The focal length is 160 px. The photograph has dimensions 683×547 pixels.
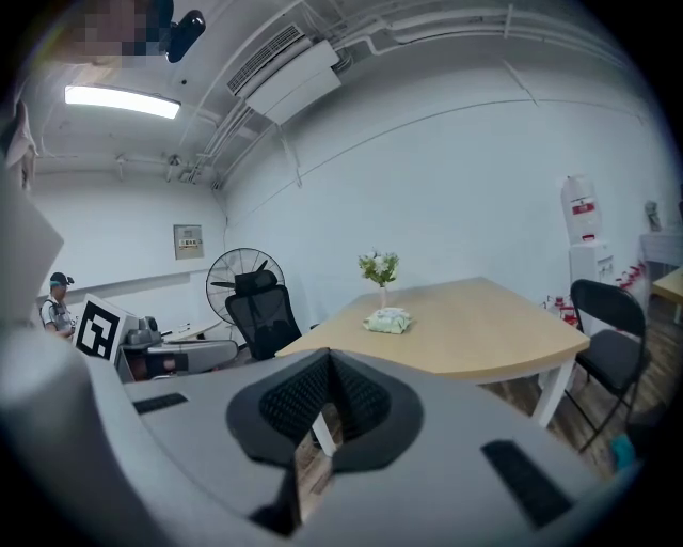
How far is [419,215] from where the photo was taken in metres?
1.126

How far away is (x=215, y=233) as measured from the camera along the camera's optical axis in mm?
2326

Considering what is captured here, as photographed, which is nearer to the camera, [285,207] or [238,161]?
[285,207]

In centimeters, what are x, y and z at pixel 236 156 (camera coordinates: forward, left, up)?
(197.3, 156.7, 184.1)

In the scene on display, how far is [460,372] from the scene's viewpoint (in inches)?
10.82

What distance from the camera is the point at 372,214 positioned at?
51.51 inches

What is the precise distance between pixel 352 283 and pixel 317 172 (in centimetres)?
120.1

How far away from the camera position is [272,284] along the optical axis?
1.270 meters

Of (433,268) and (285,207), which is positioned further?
(285,207)

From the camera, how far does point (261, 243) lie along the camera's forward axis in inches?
81.00

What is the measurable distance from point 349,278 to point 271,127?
2.169 meters

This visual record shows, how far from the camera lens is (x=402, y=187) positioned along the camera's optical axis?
1.156 meters

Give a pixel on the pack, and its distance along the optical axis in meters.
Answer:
[385,319], 0.580 meters

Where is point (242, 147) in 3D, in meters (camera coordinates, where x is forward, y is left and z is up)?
(1.879, 1.411, 1.903)

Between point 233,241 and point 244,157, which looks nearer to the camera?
point 244,157

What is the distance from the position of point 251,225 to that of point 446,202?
2350 mm

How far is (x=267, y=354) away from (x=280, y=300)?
429mm

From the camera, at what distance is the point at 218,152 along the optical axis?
1670 mm
